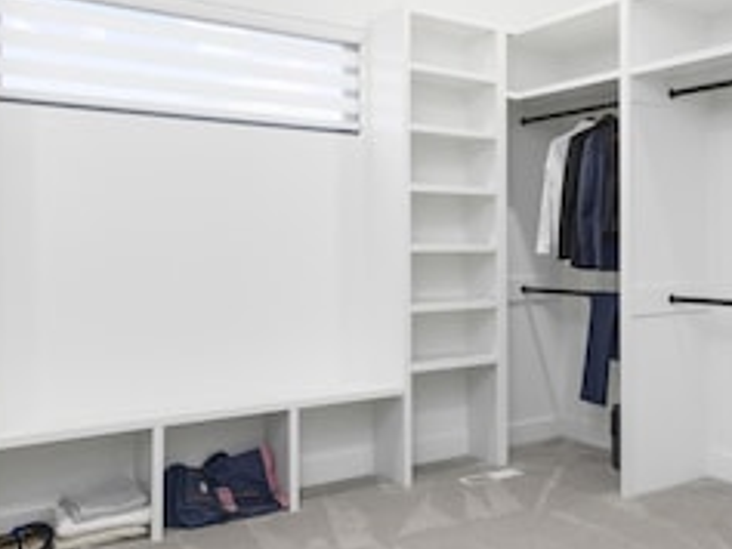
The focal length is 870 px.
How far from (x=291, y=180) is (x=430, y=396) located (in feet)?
4.32

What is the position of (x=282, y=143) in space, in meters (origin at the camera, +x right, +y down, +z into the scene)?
(-0.35, -0.62, 4.28)

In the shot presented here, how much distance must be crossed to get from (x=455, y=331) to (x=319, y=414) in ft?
2.71

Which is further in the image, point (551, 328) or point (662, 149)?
point (551, 328)

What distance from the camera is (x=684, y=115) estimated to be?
3.81 meters

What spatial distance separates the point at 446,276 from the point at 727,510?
6.24 feet

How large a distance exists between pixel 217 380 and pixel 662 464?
2.02m

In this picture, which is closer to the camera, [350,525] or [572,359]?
[350,525]

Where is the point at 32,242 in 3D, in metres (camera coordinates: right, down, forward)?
(-1.23, -0.13, 3.87)

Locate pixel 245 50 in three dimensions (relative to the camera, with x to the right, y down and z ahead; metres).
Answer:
(-0.51, -1.03, 4.25)

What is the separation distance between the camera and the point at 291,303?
4.32 m

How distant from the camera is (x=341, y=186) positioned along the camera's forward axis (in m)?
4.40

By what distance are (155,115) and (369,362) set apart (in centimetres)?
143

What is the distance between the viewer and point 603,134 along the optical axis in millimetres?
4092

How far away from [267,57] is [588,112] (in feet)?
5.40

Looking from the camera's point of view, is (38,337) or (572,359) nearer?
(38,337)

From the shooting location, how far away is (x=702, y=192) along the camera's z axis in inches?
153

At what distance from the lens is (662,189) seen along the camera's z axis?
375 cm

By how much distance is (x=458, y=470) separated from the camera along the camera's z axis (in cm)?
439

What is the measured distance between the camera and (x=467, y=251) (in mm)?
4317

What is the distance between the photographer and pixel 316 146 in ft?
14.3
